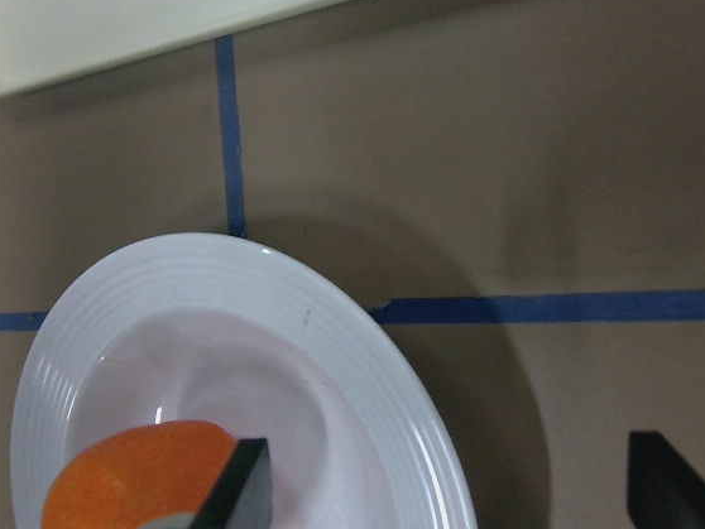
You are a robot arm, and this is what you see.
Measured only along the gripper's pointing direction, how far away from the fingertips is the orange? 1.7 in
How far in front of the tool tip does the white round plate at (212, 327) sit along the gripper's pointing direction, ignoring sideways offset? 3.1 in
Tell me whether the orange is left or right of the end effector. left
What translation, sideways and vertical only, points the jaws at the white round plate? 3.5 in to the left, then 0.5 in up
